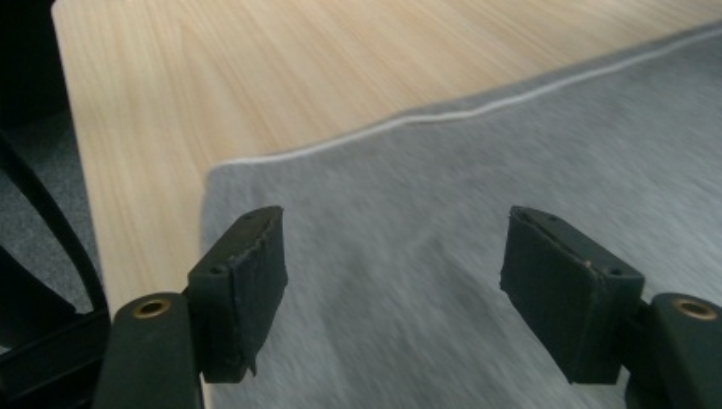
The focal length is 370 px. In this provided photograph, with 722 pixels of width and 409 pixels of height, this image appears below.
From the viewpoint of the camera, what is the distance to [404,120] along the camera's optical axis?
16.8 cm

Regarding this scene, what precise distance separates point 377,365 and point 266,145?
103 mm

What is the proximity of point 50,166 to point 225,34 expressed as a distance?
3.166 ft

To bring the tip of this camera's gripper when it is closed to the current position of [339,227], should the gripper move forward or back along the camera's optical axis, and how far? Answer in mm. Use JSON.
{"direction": "forward", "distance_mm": 28}

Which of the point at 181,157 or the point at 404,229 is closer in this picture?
the point at 404,229

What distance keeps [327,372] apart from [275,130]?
10.6 centimetres

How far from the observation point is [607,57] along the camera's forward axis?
0.593ft

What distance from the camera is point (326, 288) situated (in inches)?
5.03

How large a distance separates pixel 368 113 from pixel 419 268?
7.9 centimetres

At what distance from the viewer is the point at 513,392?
0.352 feet

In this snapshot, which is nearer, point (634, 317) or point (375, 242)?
point (634, 317)

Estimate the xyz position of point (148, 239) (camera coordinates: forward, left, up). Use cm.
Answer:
(14.4, 8.2, -1.4)

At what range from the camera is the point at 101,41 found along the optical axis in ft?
0.719

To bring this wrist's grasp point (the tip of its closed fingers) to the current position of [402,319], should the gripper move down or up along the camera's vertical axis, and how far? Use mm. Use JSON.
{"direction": "down", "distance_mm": 31}

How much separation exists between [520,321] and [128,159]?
17.4cm

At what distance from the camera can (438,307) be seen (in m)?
0.122

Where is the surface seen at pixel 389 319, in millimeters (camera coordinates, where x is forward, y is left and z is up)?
(121, -9, -38)

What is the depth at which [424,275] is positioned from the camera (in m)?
0.128

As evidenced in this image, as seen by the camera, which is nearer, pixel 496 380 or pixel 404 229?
pixel 496 380

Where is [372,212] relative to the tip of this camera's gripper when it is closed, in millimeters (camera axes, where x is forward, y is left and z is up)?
(30, 4, 3)

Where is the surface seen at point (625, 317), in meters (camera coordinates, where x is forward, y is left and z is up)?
(0.065, -0.047, -0.020)

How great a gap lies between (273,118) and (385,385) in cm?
12.4

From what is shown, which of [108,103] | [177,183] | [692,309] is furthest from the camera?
[108,103]

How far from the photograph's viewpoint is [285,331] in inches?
4.78

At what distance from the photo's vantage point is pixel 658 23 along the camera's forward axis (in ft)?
0.627

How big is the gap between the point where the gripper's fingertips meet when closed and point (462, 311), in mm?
38

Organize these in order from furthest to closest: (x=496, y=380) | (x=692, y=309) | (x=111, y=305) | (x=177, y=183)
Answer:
1. (x=177, y=183)
2. (x=111, y=305)
3. (x=496, y=380)
4. (x=692, y=309)
